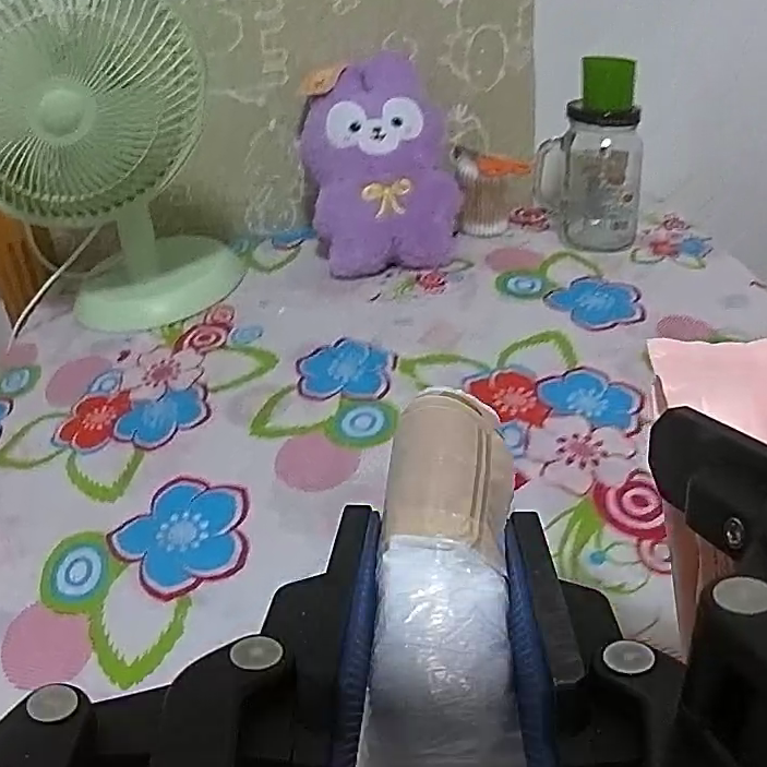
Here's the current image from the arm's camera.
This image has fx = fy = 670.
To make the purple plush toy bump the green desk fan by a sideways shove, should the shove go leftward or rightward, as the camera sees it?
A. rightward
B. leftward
B. leftward
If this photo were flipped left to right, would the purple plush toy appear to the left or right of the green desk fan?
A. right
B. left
B. left
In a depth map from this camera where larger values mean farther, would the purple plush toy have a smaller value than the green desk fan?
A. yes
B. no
B. no
